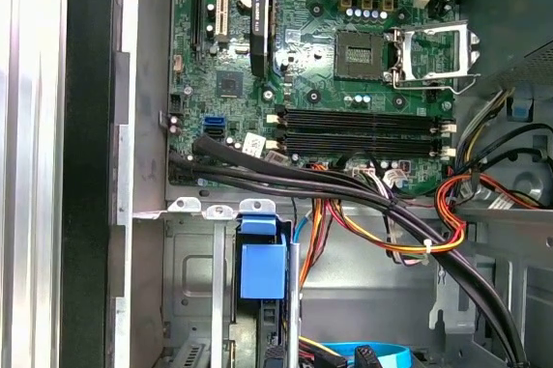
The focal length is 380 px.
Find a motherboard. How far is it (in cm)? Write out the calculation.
Location: (282, 57)
Edge pixels: (170, 71), (438, 83)
Size in pixels = √((438 − 170)² + (83 − 71)²) = 268 px
True size ≈ 22.8 cm
Distance = focal length × true size / size in pixels = 380 × 22.8 / 268 = 32.3 cm
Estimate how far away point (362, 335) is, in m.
0.351
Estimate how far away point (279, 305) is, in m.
0.193
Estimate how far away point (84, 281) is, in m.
0.161
